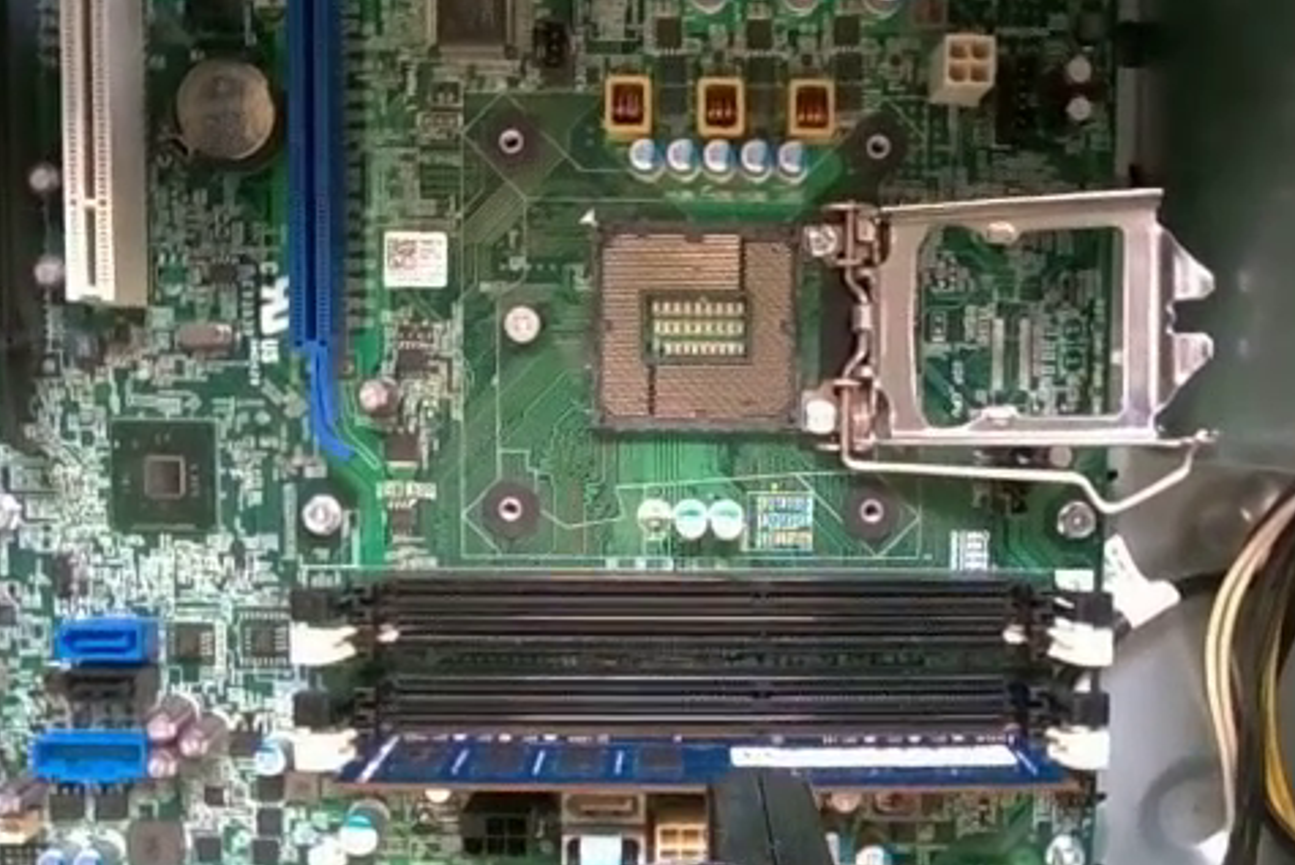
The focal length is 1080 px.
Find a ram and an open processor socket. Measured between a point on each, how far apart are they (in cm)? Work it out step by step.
Ram: at (625, 757), depth ≈ 20.7 cm
Open processor socket: at (699, 326), depth ≈ 22.1 cm
Offset in the image plane ≈ 8.6 cm
Depth offset = 22.1 − 20.7 = 1.4 cm
Total distance = √(offset in the image plane² + depth offset²) = √(8.6² + 1.4²) = 8.7 cm
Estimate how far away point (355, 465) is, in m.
0.222
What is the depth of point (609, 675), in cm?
22.1
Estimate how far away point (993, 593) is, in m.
0.221
